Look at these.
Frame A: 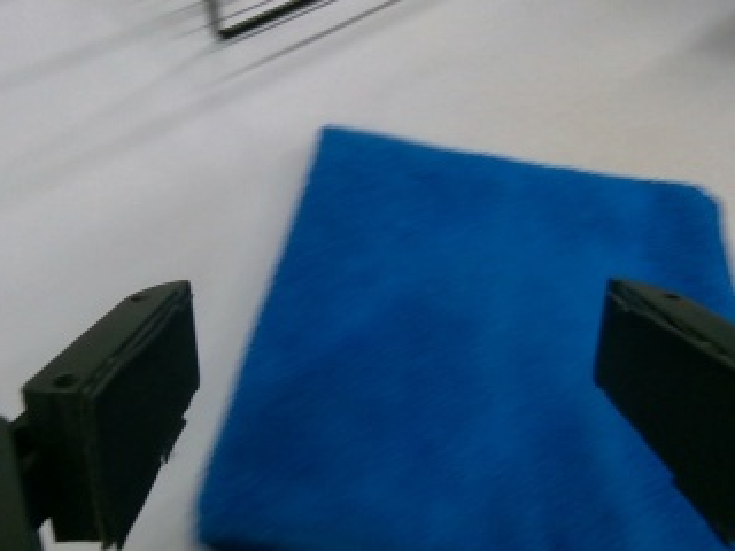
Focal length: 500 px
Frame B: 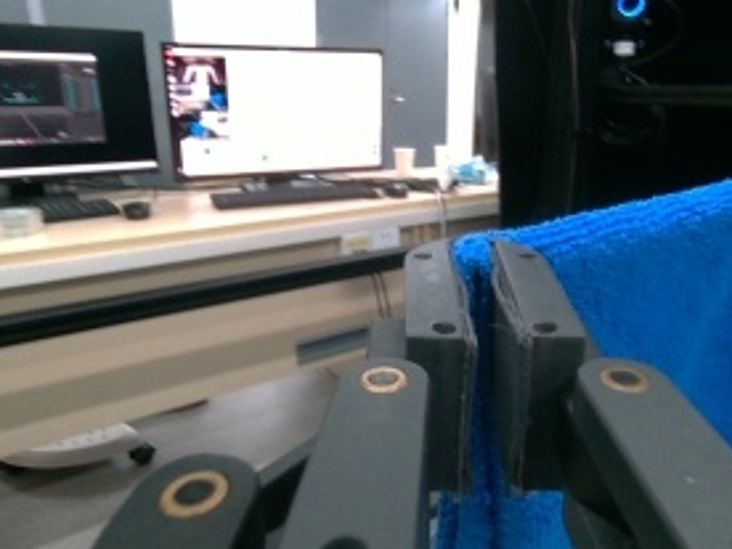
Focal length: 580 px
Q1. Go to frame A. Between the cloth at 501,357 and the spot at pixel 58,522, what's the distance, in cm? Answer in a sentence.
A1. I'd say 12.5 centimetres.

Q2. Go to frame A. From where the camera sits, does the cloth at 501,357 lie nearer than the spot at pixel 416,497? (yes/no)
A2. No

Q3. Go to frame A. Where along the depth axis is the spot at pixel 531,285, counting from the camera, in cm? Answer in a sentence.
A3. It's 17.2 centimetres away.

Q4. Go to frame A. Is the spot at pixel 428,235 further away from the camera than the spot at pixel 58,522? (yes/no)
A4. Yes

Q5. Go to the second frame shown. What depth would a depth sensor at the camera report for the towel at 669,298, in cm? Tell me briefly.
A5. Depth: 14.5 centimetres.

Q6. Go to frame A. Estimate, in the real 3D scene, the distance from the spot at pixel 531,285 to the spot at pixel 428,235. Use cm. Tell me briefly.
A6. roughly 3.9 centimetres

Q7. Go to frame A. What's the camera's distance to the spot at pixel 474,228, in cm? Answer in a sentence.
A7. I'd say 17.9 centimetres.

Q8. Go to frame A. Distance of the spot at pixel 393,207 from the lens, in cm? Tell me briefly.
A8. Around 17.7 centimetres.

